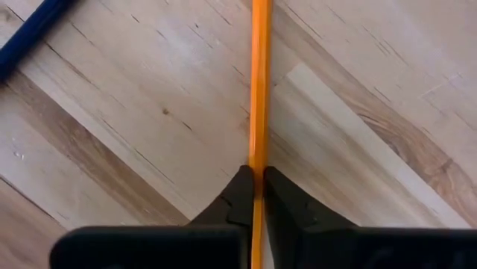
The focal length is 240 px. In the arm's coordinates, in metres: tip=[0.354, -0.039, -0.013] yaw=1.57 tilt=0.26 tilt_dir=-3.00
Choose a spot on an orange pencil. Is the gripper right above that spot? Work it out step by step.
Orange pencil: at (259, 89)
Spot straight below the gripper: (261, 176)
Gap right in the image ≈ -0.001 m
Gap up in the image ≈ 0.040 m
Image right, in the arm's axes = (cos(yaw), sin(yaw)) = (cos(1.57), sin(1.57)) = (0.001, 1.000)
Image up, in the arm's axes = (-sin(yaw), cos(yaw)) = (-1.000, 0.001)
Move = gap right × image right + gap up × image up = -0.001 × (0.001, 1.000) + 0.040 × (-1.000, 0.001) = (-0.040, -0.001) m
New position = tip + move = (0.354, -0.039) + (-0.040, -0.001) = (0.314, -0.040) m
Distance to move = √((-0.040)² + (-0.001)²) = 0.040 m
Lined up (within 0.02 m)? 0.040 ≥ 0.02, so no
